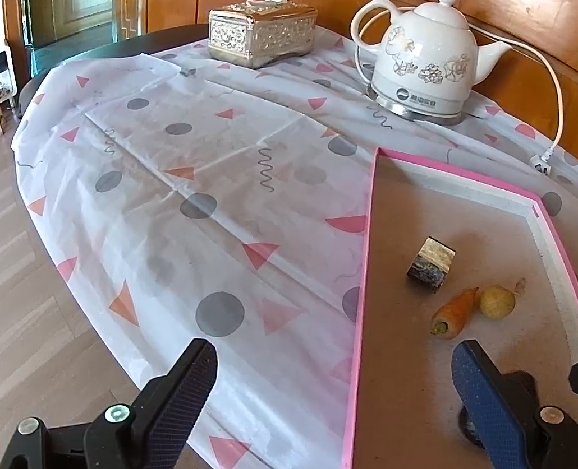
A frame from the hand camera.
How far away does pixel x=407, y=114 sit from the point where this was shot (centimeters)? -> About 45.4 cm.
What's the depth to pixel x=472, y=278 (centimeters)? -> Maybe 24.4 cm.
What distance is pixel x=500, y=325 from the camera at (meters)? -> Its depth is about 0.214 m.
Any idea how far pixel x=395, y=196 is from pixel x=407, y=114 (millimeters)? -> I'd say 215 mm.
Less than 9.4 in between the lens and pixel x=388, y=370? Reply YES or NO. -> YES
